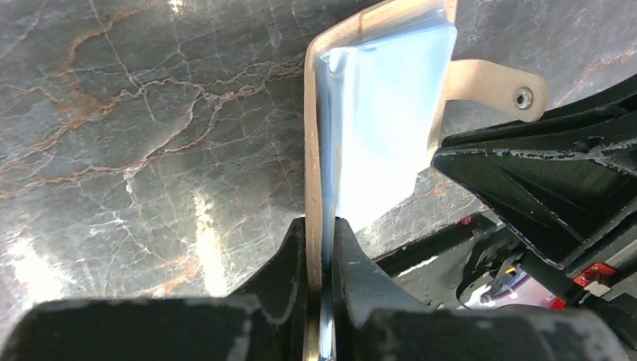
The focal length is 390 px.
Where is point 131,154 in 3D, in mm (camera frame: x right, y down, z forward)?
(-63, -9, 133)

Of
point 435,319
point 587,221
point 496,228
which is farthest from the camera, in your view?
point 496,228

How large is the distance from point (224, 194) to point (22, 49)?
0.271 ft

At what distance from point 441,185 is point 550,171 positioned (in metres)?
0.094

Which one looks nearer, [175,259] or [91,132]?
[91,132]

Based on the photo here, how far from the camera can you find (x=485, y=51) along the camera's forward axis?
205 millimetres

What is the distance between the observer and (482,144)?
18.4 centimetres

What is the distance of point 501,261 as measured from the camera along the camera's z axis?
38.4cm

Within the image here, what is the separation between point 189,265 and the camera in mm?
175

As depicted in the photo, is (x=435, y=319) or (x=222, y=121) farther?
(x=222, y=121)

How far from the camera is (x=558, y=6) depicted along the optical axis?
0.715 ft

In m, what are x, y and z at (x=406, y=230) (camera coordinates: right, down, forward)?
(0.060, 0.034, 0.265)

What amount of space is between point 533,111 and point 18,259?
20.3 centimetres

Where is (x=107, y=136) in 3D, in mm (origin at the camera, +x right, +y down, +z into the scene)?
(-68, -14, 126)

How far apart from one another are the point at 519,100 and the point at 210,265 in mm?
157

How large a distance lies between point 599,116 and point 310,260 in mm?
136

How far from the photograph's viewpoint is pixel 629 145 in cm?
12.8

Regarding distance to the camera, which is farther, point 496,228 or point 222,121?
point 496,228

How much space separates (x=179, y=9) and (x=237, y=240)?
0.104 meters

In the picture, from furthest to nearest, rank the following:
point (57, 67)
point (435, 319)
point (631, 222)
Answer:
point (631, 222) → point (57, 67) → point (435, 319)

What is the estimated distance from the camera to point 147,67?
4.75 inches

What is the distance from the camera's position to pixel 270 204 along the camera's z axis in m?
0.182

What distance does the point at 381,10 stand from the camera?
0.498ft
